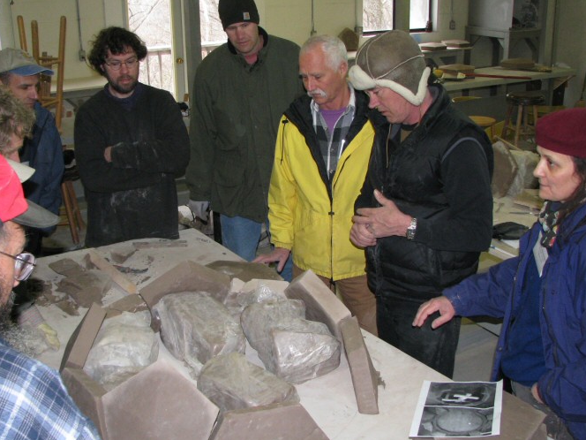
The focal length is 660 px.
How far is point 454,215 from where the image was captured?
2203mm

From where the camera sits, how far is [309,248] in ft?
8.94

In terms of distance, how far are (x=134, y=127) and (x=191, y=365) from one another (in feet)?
4.81

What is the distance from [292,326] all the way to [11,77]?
185 cm

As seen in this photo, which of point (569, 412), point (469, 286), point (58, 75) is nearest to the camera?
point (569, 412)

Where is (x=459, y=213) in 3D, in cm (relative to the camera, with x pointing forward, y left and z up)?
(220, -55, 2)

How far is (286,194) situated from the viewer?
2811 millimetres

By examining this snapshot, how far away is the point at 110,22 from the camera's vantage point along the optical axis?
22.6 ft

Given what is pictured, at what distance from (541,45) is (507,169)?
5.45m

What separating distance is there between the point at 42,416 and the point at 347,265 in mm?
1770

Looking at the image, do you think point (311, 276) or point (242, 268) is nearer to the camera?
point (311, 276)

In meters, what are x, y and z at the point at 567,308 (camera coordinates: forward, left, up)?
(1.73, -0.71, -0.23)

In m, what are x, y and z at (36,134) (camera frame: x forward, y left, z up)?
(3.03, 1.19, 0.40)

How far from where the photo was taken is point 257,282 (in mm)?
2459

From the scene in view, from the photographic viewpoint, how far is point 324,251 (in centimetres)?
269

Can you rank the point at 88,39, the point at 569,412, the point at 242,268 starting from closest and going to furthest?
the point at 569,412 < the point at 242,268 < the point at 88,39

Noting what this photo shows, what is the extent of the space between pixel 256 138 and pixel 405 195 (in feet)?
3.93

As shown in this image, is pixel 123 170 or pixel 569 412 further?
pixel 123 170

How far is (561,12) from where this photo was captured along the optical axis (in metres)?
9.14

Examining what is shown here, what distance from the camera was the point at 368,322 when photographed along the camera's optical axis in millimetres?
2824

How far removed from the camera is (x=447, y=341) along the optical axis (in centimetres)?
232

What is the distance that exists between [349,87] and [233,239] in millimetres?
1150

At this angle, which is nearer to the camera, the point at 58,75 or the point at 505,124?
the point at 58,75
